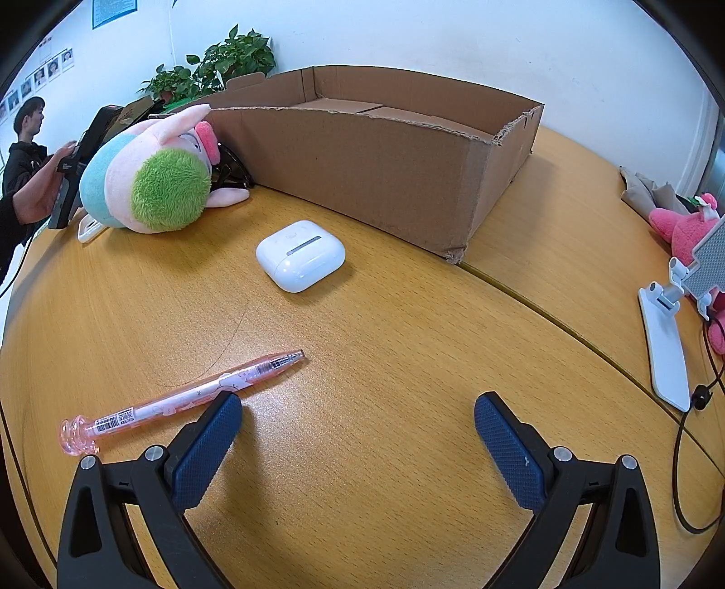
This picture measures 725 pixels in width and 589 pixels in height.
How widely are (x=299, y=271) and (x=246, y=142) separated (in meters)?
0.155

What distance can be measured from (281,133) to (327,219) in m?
0.076

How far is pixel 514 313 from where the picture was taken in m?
0.142

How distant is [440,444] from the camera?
0.103 m

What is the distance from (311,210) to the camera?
0.665 ft

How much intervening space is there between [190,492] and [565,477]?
0.103m

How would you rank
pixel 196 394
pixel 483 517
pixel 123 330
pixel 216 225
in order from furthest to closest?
pixel 216 225 → pixel 123 330 → pixel 196 394 → pixel 483 517

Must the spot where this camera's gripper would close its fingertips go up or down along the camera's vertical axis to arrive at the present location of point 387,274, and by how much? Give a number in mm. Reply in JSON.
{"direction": "up", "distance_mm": 58}

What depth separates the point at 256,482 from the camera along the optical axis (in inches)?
3.67

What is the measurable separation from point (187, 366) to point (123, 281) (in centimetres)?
12.0

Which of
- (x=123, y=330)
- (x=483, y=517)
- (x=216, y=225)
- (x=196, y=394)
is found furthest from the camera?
(x=216, y=225)

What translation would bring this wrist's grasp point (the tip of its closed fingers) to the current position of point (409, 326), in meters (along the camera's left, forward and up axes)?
(-0.024, 0.009, 0.029)

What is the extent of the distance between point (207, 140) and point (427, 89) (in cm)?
36.6

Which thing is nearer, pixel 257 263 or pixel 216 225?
pixel 257 263

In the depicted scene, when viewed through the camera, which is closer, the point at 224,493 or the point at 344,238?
the point at 224,493

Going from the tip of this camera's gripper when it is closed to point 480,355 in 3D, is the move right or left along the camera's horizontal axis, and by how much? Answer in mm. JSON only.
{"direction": "right", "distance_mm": 58}

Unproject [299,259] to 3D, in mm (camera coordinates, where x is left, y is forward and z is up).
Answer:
(31, 144, 28)

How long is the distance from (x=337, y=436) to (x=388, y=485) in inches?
1.15

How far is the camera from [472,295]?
15.1cm

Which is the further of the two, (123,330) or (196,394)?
(123,330)

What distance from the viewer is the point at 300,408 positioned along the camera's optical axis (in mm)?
114

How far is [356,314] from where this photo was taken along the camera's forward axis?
143mm

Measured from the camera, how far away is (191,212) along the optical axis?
0.555 ft

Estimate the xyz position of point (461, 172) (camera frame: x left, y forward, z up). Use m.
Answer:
(-0.050, 0.119, 0.069)

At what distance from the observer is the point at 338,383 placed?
121 millimetres

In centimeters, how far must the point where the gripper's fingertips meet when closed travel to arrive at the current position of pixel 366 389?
1.1

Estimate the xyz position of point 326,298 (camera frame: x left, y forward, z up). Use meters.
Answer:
(0.018, 0.150, 0.007)
